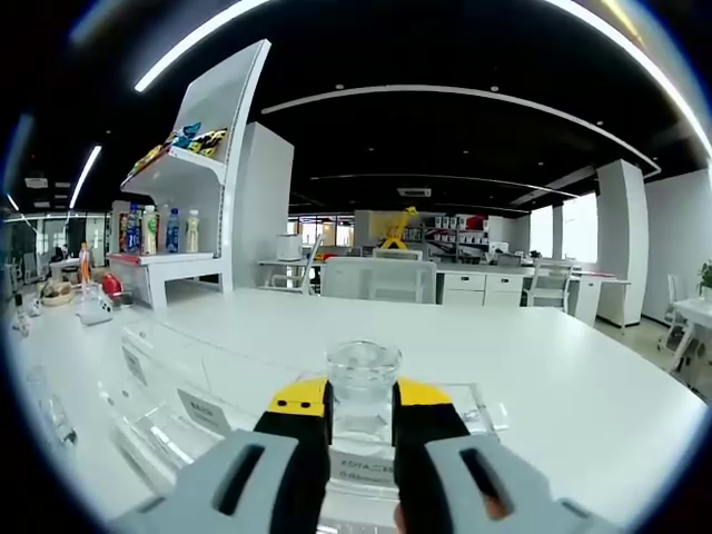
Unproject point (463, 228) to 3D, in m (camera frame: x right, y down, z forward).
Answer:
(2.421, -0.960, 5.401)

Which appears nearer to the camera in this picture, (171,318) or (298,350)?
(298,350)

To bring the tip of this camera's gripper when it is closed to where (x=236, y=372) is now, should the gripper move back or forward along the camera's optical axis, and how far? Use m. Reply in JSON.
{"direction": "forward", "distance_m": 0.180}

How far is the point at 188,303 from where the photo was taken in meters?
0.639

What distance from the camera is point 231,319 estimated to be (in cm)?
54.9

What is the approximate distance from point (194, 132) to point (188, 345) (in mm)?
790

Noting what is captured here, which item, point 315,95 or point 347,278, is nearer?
point 347,278

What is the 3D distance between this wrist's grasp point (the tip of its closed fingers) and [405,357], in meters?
0.312

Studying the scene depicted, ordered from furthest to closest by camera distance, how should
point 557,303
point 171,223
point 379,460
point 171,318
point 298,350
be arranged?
point 557,303 → point 171,223 → point 171,318 → point 298,350 → point 379,460

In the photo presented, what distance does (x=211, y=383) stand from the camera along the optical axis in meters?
0.260

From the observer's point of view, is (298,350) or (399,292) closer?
(298,350)

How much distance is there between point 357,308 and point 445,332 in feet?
0.998

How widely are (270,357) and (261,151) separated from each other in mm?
3040

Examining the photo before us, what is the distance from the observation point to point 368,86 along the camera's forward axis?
6.599 feet

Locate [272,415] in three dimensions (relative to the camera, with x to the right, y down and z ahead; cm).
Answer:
(-3.3, 5.3, 6.6)

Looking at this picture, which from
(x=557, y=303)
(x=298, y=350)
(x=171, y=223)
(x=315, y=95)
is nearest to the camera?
(x=298, y=350)

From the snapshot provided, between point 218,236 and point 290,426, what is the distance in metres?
0.942

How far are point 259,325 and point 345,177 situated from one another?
4.816 m

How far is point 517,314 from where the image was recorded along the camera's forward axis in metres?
0.660

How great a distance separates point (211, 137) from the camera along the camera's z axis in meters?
0.715

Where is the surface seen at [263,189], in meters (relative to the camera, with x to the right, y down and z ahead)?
(-1.339, -1.017, 2.742)

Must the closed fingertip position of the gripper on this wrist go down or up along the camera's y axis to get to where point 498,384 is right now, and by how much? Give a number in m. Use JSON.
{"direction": "down", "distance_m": 0.130}

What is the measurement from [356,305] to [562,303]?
2.209 m

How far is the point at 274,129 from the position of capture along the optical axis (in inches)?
118.70

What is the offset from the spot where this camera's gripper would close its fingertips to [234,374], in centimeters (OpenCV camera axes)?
(-21.8, 11.3, 17.1)

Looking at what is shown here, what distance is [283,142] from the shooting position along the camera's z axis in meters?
3.044

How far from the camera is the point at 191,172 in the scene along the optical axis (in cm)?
67.6
